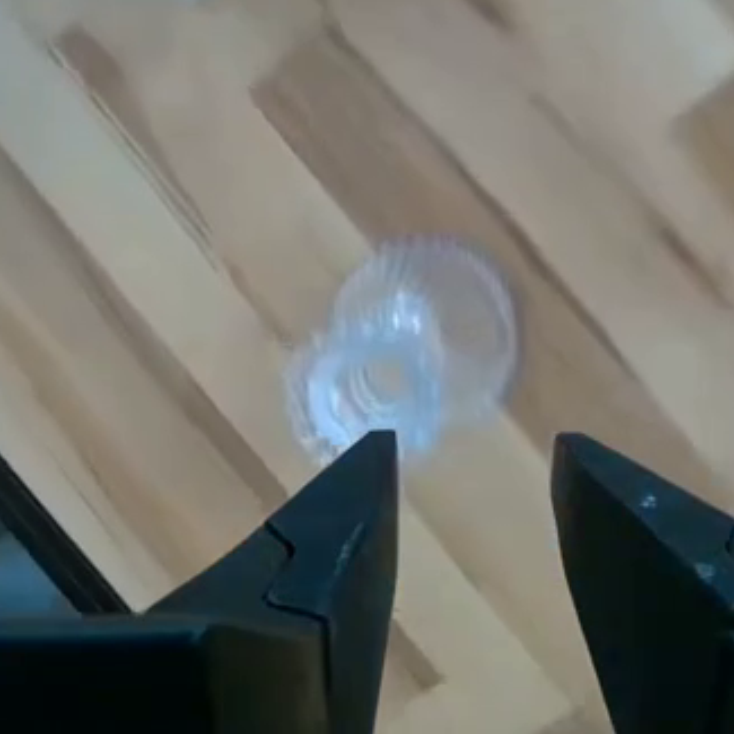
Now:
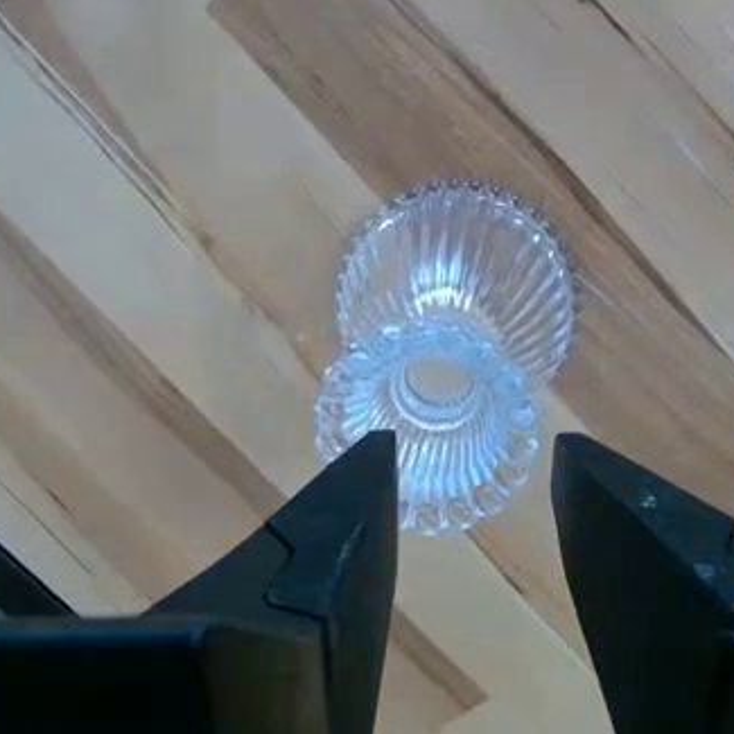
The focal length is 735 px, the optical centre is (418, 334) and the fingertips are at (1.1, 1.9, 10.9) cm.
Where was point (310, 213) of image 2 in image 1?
[317, 254]
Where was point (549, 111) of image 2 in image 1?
[505, 184]
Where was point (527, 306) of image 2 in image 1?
[478, 334]
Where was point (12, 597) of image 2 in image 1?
[59, 567]
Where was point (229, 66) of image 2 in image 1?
[261, 140]
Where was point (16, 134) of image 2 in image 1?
[100, 186]
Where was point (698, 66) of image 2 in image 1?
[625, 154]
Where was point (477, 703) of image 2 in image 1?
[435, 683]
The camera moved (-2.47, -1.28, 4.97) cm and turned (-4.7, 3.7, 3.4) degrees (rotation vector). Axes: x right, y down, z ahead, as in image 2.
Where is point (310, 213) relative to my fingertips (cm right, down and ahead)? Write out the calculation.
Same point in image 1: (317, 254)
Lens distortion: small
Without the rotation = (317, 254) rotated by (4.7, -3.7, -3.4) degrees = (260, 199)
Parallax in x = 260 − 310 = -50 px
Pixels from centre = 260 − 418 = -158 px
Depth = (focal length × move right − pixels from centre × move ahead) / parallax = (735 × (-2.47) − (-158) × 4.97) / (-50) = (-1815.45 − (-785.26)) / (-50) = -1030.19 / (-50) = 20.6 cm
Right of the camera = (x − centre x) × depth / focal length = (310 − 418) × 20.6 / 735 = -3.0 cm
Down from the camera = (y − centre y) × depth / focal length = (213 − 334) × 20.6 / 735 = -3.4 cm
From the fingertips = (right, down, depth) − fingertips = (-3.0, -3.4, 20.6) − (1.1, 1.9, 10.9) = (-4.1, -5.3, 9.7) cm
Between the fingers? no
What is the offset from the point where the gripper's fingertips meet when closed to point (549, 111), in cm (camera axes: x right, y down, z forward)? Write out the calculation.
Same point in image 1: (505, 184)
Lens distortion: small
Without the rotation = (505, 184) rotated by (4.7, -3.7, -3.4) degrees = (447, 117)
Parallax in x = 447 − 549 = -102 px
Pixels from centre = 447 − 418 = 29 px
Depth = (focal length × move right − pixels from centre × move ahead) / parallax = (735 × (-2.47) − 29 × 4.97) / (-102) = (-1815.45 − 144.13) / (-102) = -1959.58 / (-102) = 19.2 cm
Right of the camera = (x − centre x) × depth / focal length = (549 − 418) × 19.2 / 735 = 3.4 cm
Down from the camera = (y − centre y) × depth / focal length = (111 − 334) × 19.2 / 735 = -5.8 cm
From the fingertips = (right, down, depth) − fingertips = (3.4, -5.8, 19.2) − (1.1, 1.9, 10.9) = (2.3, -7.7, 8.3) cm
Between the fingers? no
